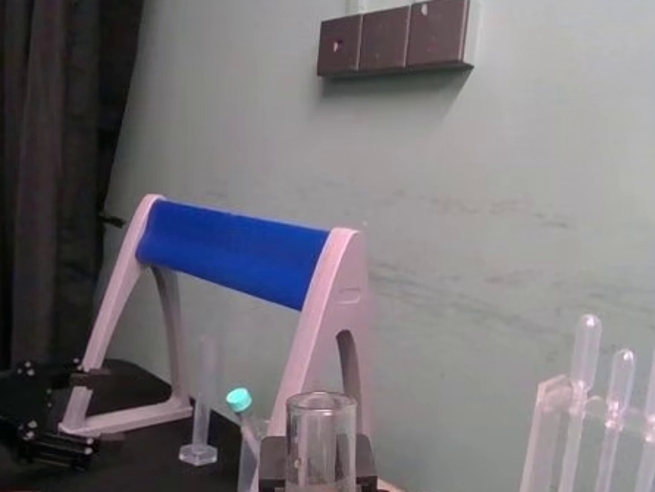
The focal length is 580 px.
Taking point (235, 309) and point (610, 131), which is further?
point (235, 309)

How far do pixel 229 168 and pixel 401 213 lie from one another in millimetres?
414

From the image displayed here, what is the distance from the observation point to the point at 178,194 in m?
1.251

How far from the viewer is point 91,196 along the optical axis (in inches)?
38.48

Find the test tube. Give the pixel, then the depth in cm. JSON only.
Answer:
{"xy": [319, 453], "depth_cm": 14.3}

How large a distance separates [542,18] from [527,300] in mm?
351

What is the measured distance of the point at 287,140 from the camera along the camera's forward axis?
3.385 feet

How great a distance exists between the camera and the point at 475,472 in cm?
79.1

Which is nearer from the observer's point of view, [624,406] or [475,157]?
[624,406]

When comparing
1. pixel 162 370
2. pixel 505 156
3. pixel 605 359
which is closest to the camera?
pixel 605 359

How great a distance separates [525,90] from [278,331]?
0.574 m

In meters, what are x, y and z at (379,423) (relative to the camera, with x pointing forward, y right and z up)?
(0.895, 0.078, -0.273)

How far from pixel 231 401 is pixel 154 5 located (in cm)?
110.6

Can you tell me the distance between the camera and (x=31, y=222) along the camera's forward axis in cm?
90.5

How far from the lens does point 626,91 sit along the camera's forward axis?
67.6 centimetres

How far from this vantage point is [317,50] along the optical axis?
0.984 metres

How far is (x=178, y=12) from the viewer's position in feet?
4.112

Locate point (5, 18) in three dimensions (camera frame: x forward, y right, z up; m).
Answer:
(0.969, -0.566, 0.401)
